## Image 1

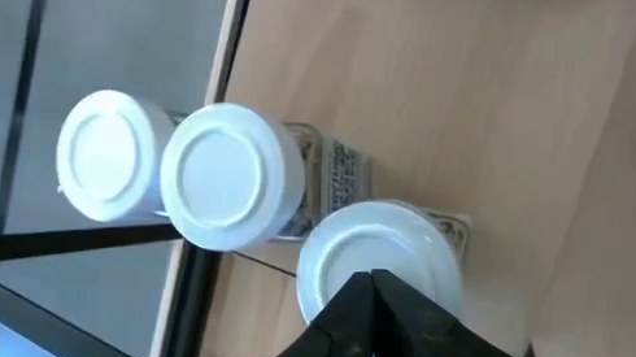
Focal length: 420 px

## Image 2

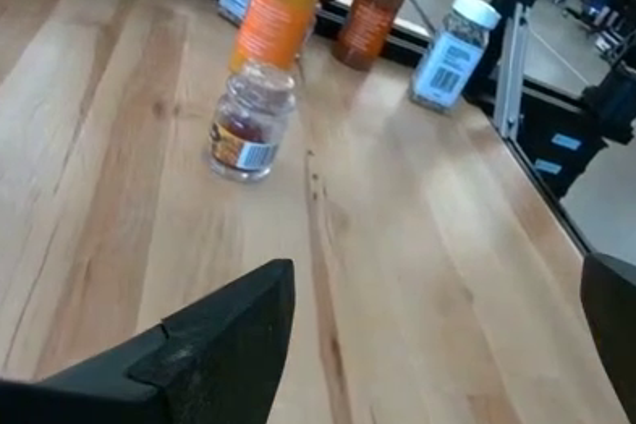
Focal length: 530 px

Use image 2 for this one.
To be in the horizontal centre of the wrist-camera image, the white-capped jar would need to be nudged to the left.
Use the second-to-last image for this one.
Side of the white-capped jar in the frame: left.
